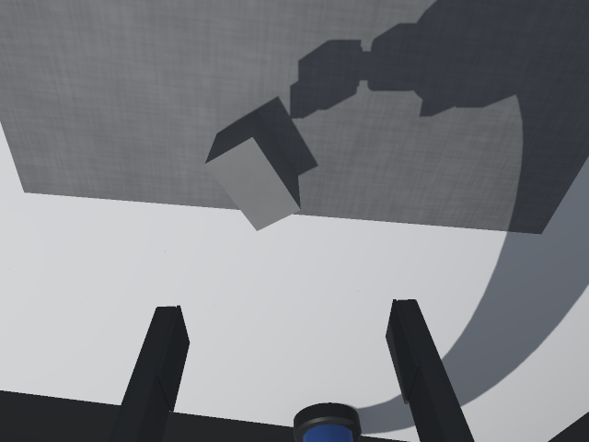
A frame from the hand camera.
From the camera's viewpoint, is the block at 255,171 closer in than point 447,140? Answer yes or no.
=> yes
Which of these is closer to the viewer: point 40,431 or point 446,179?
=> point 446,179
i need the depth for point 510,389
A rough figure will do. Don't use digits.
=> forty-seven centimetres
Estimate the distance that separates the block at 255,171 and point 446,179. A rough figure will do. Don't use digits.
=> sixteen centimetres
